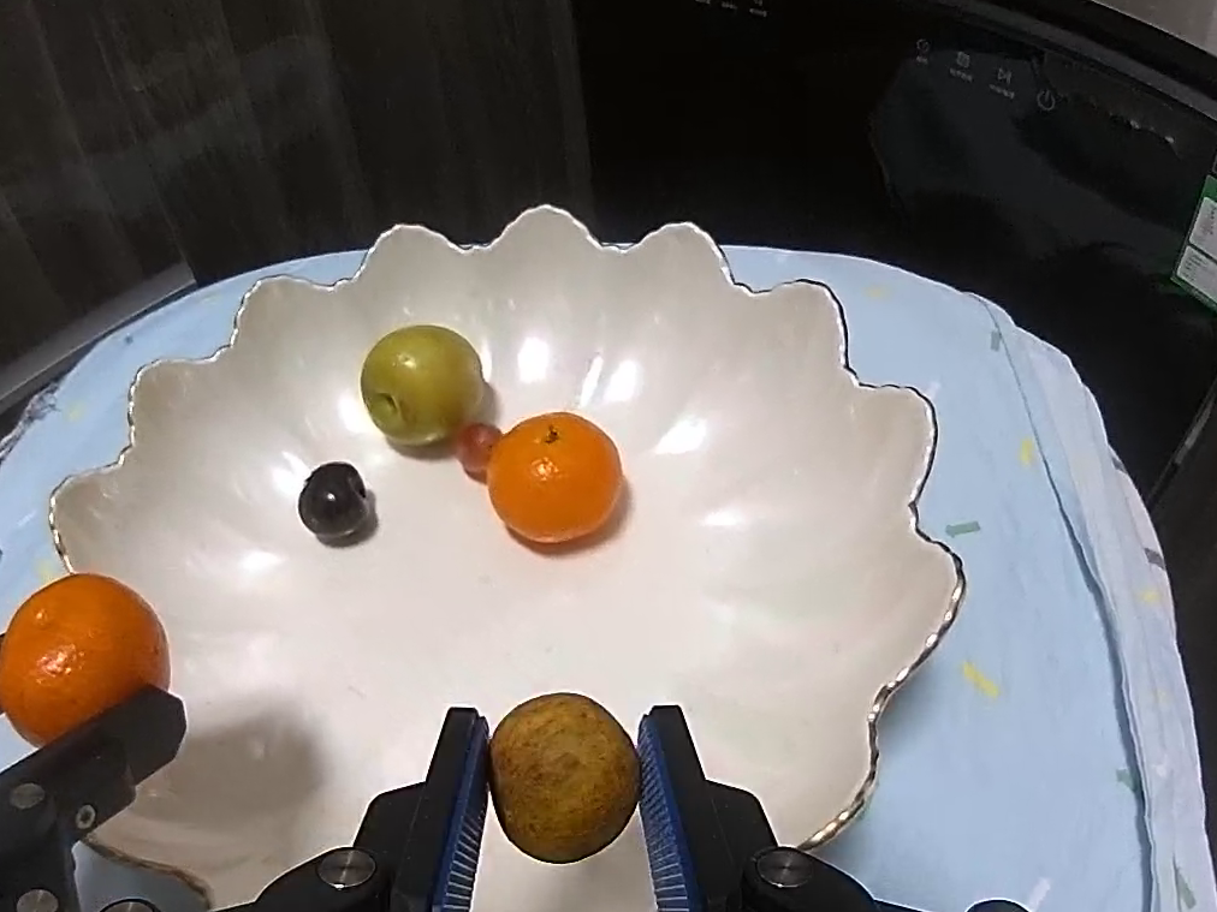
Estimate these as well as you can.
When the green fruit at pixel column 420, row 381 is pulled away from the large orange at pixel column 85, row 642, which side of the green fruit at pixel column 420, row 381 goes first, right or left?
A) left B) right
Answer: B
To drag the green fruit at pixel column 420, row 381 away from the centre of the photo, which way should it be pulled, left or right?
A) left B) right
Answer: A
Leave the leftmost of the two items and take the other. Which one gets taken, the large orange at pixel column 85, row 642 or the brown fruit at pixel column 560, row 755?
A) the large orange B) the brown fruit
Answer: B
